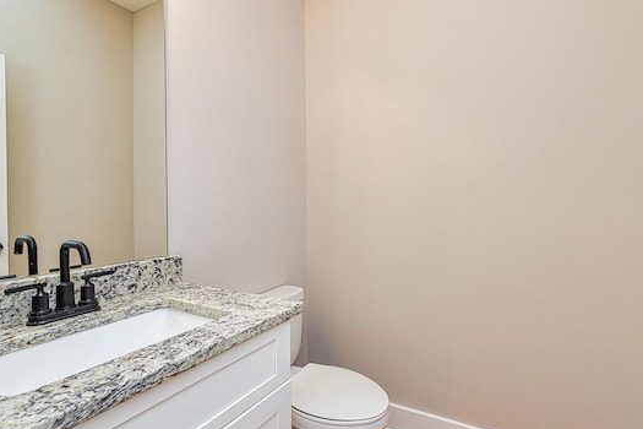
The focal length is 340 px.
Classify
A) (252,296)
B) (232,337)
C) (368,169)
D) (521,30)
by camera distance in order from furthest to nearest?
(368,169) > (521,30) > (252,296) > (232,337)

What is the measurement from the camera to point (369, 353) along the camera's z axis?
1842 millimetres

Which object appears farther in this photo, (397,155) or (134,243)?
(397,155)

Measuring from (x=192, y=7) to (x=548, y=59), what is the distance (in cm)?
146

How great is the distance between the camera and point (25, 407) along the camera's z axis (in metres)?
0.54

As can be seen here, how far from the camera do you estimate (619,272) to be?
4.06 feet

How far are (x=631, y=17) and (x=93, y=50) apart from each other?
6.31ft

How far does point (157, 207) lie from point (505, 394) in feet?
5.50

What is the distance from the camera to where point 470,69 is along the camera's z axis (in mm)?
1500

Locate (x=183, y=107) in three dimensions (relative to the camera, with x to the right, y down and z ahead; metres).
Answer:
(-0.52, -0.41, 1.34)

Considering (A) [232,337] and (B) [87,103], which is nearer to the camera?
(A) [232,337]

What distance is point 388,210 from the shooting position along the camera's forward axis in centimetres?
174

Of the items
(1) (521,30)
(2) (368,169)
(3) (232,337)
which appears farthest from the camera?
(2) (368,169)

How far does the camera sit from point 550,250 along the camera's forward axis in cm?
136

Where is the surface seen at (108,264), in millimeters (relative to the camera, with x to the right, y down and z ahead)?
(-677, 159, 1144)

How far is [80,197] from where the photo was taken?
3.64 ft

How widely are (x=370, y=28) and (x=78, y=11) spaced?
126 cm

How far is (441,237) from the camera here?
1.61 metres

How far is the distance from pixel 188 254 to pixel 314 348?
1053mm

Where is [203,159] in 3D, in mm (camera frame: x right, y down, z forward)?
(-470, -222, 1413)

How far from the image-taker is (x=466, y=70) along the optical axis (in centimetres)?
151

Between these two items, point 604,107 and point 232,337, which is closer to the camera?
point 232,337

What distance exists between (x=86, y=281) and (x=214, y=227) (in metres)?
0.51
